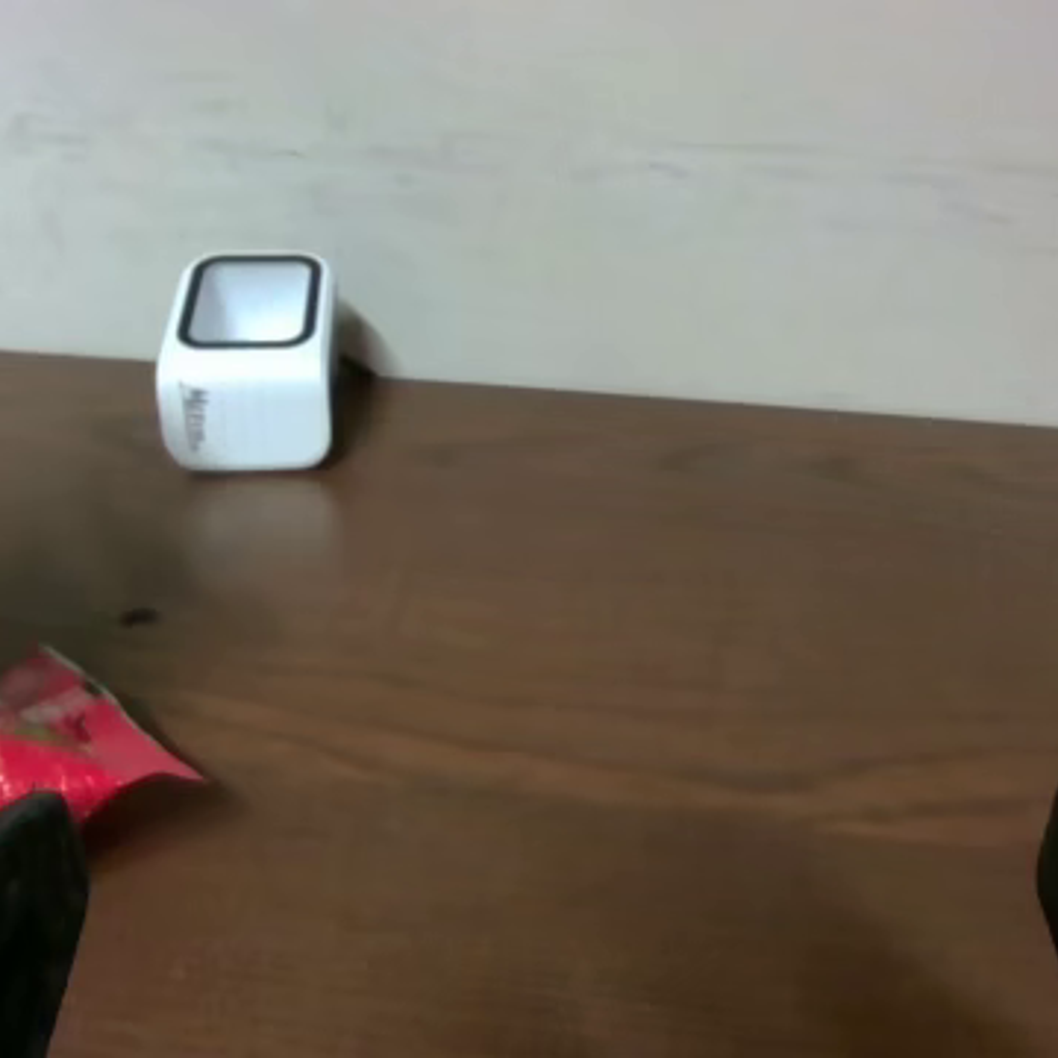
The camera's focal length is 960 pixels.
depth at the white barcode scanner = 48 centimetres
